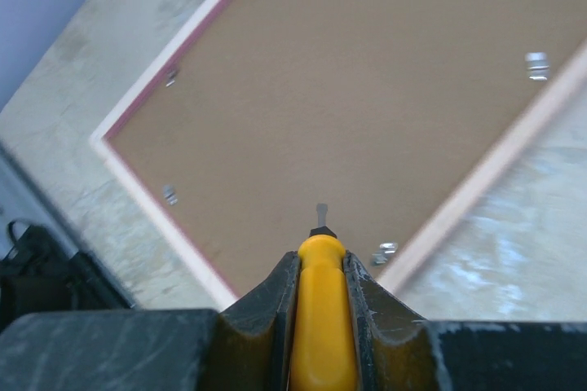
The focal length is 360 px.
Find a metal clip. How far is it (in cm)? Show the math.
Location: (536, 59)
Edge pixels: (535, 52), (540, 80)
Size in the image = √((540 - 535)² + (80 - 52)²) = 28 px
Real size ≈ 2.3 cm
Depth = focal length × real size / size in the image = 360 × 2.3 / 28 = 29.6 cm
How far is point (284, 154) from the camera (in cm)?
31.6
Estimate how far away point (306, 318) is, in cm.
9.6
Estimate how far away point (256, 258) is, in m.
0.305
